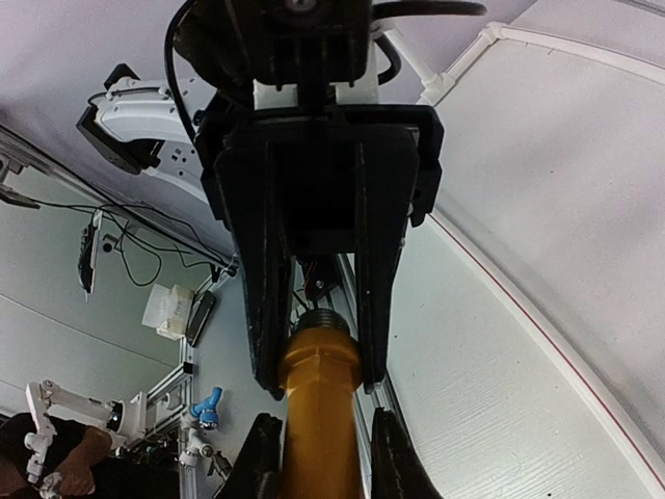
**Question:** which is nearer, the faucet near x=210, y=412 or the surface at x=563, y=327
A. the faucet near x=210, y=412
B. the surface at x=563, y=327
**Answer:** B. the surface at x=563, y=327

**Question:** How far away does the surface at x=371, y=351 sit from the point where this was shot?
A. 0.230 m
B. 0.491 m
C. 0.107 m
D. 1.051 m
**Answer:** C. 0.107 m

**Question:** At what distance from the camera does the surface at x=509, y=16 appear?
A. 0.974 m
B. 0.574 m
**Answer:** B. 0.574 m

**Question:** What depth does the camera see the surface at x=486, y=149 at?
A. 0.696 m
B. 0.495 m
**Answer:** B. 0.495 m

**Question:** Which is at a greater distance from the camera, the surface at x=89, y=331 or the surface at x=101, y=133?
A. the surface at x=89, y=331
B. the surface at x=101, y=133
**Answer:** A. the surface at x=89, y=331

